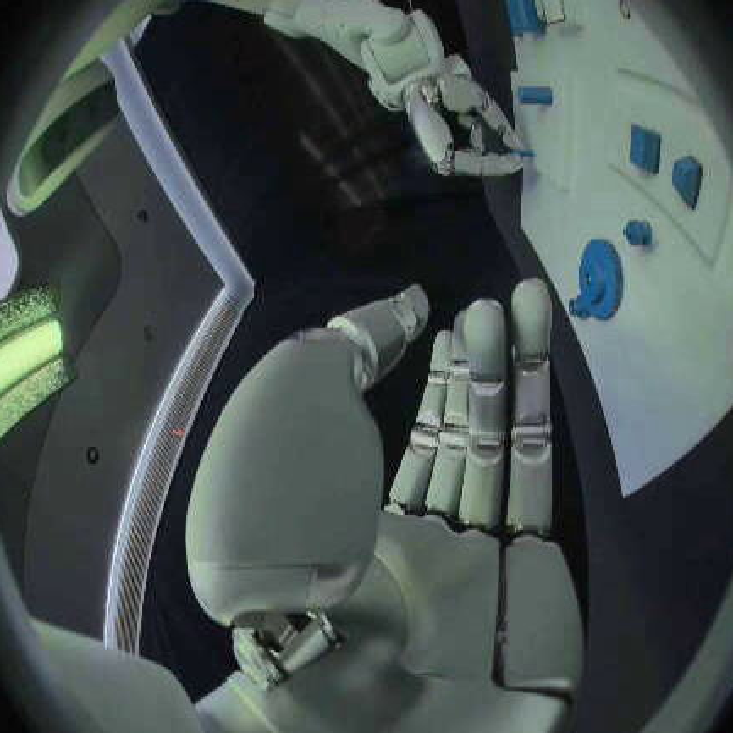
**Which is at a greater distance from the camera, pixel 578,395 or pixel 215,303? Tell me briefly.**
Pixel 215,303, by depth.

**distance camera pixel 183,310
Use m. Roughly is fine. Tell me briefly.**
Around 1.5 m.

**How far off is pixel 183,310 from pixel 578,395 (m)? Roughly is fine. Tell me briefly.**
Straight line: 2.2 m.

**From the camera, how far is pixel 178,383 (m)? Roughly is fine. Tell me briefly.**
It's 1.4 m away.

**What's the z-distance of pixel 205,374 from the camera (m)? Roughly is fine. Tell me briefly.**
Maybe 1.6 m.

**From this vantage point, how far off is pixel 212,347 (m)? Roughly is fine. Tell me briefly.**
It's roughly 1.6 m from the lens.

